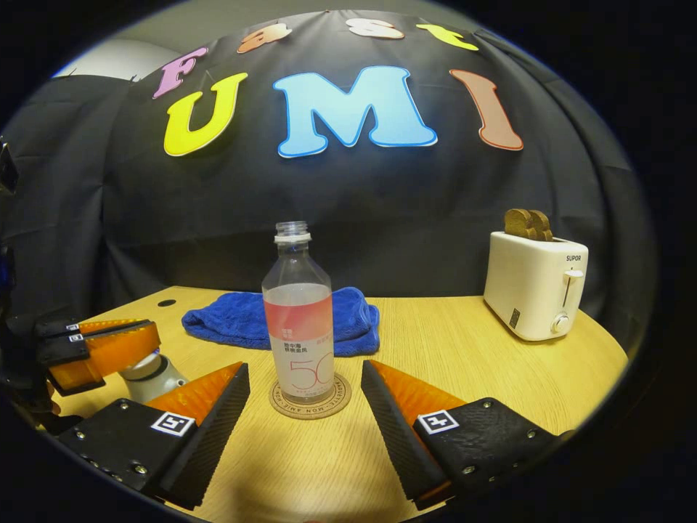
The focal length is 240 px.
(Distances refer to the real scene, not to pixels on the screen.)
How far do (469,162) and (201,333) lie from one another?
668 mm

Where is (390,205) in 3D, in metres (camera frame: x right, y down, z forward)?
(0.093, -0.134, 0.487)

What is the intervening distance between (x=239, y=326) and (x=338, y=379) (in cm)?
19.4

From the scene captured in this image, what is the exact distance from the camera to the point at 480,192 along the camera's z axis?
43.9cm

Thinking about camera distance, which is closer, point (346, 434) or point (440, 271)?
point (346, 434)

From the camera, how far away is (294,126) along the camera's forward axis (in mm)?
479

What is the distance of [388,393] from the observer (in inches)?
3.94

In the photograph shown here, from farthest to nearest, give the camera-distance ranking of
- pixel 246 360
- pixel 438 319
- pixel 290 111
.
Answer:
pixel 290 111
pixel 438 319
pixel 246 360

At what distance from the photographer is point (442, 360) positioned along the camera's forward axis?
26.5 centimetres

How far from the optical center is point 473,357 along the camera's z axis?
10.11 inches

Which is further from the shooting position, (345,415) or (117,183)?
(117,183)

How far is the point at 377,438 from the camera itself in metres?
0.145

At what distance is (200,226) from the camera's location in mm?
580

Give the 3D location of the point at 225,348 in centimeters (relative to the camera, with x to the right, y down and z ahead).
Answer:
(-18.7, 15.6, 30.4)

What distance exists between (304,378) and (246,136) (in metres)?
0.640

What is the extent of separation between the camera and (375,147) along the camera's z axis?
46.2cm

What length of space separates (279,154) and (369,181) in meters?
0.232
